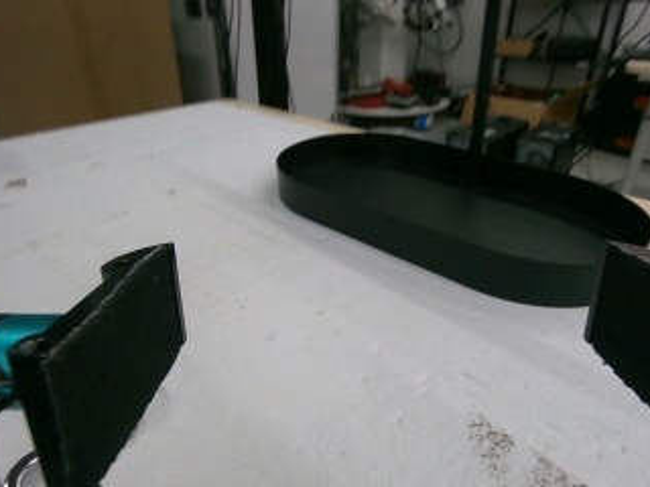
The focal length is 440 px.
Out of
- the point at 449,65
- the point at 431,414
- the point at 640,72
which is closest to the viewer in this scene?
the point at 431,414

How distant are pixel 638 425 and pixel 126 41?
206.1 centimetres

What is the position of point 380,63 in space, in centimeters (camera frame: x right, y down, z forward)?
(35.3, -113.0, 276.2)

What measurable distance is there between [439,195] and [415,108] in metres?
2.551

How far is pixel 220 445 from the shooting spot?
0.176 metres

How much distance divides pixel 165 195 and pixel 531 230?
305mm

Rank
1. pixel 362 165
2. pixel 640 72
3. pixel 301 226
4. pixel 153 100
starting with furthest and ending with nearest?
pixel 153 100 → pixel 640 72 → pixel 362 165 → pixel 301 226

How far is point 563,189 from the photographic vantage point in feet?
1.145

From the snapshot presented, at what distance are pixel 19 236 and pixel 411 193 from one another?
0.311 m

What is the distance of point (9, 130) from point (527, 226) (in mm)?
1939

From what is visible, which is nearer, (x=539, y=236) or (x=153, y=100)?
(x=539, y=236)

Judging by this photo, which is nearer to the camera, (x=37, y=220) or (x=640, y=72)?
(x=37, y=220)

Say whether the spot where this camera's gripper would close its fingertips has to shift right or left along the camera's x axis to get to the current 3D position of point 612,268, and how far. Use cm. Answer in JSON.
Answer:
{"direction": "right", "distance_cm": 4.6}

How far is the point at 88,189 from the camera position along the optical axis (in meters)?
0.409

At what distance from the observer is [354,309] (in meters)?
0.251

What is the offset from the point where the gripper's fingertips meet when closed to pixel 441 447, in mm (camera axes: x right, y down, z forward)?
(34, 74, 59)

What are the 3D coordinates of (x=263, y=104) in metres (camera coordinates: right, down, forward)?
(-0.208, -0.470, 1.495)

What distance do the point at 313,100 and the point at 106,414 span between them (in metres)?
2.533

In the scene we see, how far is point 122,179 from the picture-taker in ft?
1.416

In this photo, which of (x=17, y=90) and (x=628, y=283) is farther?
(x=17, y=90)

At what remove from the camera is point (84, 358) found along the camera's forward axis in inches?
2.43

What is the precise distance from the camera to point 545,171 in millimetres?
357

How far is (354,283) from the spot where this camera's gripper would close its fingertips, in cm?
16.3

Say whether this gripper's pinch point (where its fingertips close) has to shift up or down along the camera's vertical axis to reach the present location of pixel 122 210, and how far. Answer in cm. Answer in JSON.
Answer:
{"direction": "up", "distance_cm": 3.4}

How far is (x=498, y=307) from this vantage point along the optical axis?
25.0cm

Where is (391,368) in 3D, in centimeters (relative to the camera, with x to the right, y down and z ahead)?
(3.2, 6.0, 21.0)

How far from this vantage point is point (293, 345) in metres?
0.225
